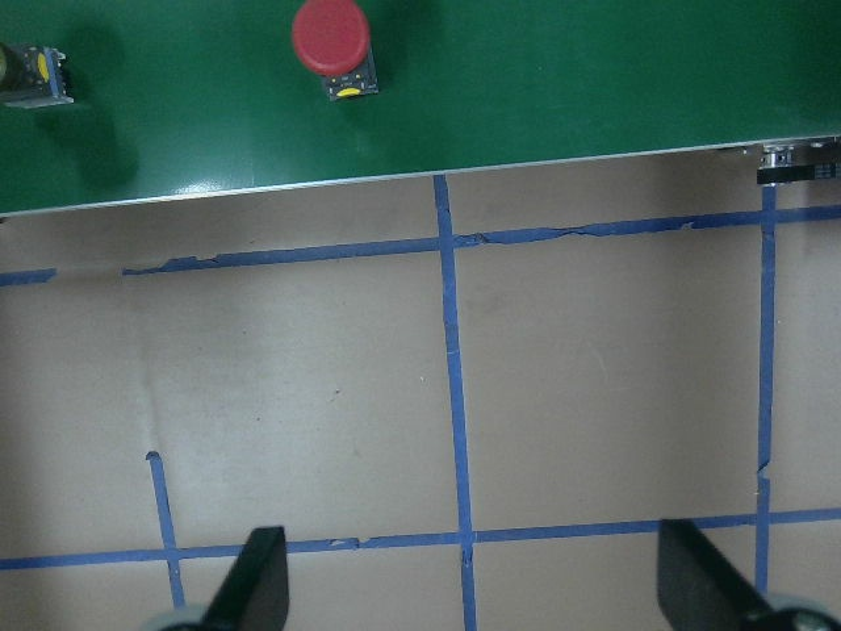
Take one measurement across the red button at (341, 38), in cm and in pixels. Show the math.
Real span ≈ 3.8 cm
Endpoints: (293, 38), (369, 38)
Apparent span = 369 - 293 = 76 px
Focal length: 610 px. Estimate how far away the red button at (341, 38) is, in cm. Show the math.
Depth = focal length · real span / apparent span = 610 · 3.8 / 76 = 30.5 cm
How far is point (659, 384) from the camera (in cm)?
47.6
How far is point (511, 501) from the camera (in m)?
0.496
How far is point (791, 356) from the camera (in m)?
0.470
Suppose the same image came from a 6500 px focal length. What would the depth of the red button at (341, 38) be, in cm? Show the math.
Depth = focal length · real span / apparent span = 6500 · 3.8 / 76 = 325.0 cm
